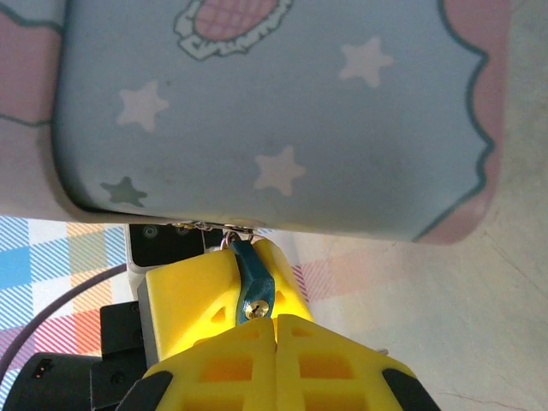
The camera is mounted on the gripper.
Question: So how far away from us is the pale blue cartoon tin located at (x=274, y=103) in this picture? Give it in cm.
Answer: 5.8 cm

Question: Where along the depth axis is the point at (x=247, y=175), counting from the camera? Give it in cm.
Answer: 6.2 cm

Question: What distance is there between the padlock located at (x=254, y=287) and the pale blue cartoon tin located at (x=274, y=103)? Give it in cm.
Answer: 6.3 cm

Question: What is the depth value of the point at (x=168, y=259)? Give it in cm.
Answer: 18.8 cm

